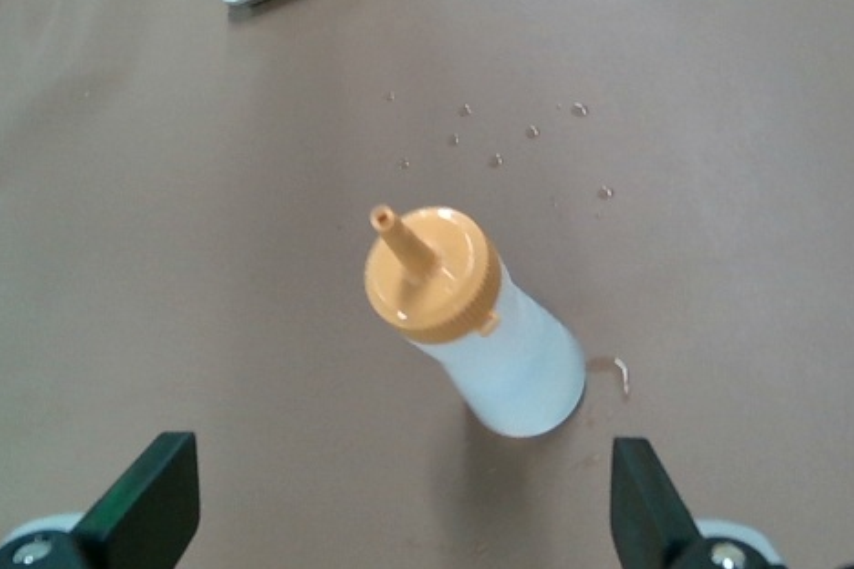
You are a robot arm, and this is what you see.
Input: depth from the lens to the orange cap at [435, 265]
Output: around 10.9 inches
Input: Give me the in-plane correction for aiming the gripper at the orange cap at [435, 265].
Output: right: 0.1 inches; up: 0.7 inches
